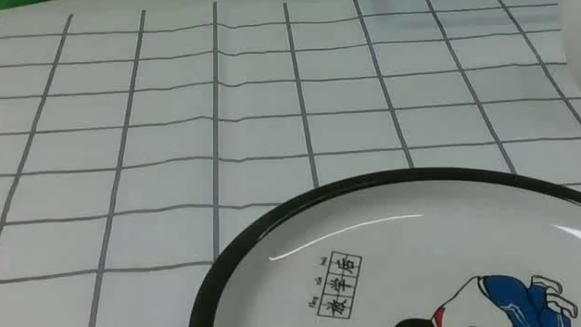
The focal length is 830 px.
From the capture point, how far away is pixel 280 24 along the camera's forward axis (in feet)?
1.815

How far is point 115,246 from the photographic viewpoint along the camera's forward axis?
1.189 feet

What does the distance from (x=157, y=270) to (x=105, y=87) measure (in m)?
0.174

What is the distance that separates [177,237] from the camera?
366 mm

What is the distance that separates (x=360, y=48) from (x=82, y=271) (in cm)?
24.4

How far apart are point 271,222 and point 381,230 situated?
48 millimetres

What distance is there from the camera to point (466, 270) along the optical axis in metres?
0.330

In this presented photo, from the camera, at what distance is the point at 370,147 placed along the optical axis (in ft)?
1.386

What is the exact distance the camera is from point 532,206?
34.8cm

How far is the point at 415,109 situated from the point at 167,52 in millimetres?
165

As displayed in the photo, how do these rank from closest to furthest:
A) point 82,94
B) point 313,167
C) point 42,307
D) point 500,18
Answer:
point 42,307 → point 313,167 → point 82,94 → point 500,18

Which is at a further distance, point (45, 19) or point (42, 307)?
point (45, 19)

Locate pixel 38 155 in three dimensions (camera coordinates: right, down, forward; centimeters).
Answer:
(-12.7, -0.4, 42.9)

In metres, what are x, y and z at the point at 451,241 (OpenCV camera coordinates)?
(0.067, 0.032, 0.344)

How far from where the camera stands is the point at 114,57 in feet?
1.713

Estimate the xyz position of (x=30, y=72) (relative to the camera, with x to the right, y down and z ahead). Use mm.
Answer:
(-154, -53, 509)

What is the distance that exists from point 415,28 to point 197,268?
0.264 meters

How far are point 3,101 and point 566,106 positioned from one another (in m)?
0.311

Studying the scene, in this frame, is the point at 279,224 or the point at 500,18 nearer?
the point at 279,224

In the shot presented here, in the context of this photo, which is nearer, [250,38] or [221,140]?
[221,140]

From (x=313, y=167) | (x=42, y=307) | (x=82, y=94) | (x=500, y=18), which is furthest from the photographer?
(x=500, y=18)

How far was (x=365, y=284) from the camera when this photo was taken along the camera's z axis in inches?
12.81

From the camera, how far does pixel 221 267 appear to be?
1.040ft
